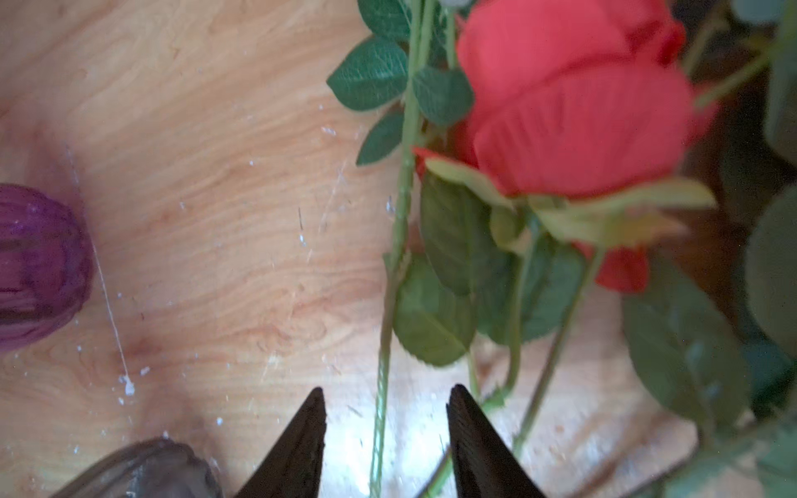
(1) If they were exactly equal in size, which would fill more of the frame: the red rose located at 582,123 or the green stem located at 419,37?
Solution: The red rose.
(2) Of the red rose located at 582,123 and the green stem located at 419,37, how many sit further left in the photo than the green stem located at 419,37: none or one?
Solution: None.
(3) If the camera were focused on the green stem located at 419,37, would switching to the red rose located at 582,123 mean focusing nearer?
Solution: Yes.
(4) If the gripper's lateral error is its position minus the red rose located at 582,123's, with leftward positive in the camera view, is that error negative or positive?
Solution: Positive.
